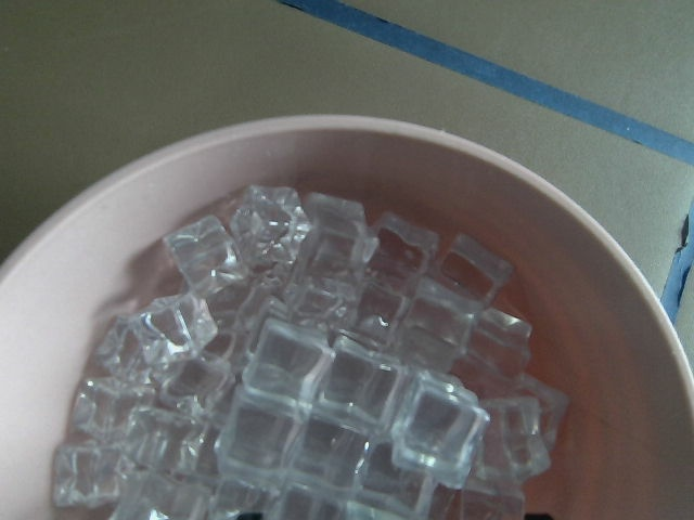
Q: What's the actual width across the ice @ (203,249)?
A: Approx. 0.8 inches
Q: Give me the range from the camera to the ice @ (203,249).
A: Approx. 6.4 inches
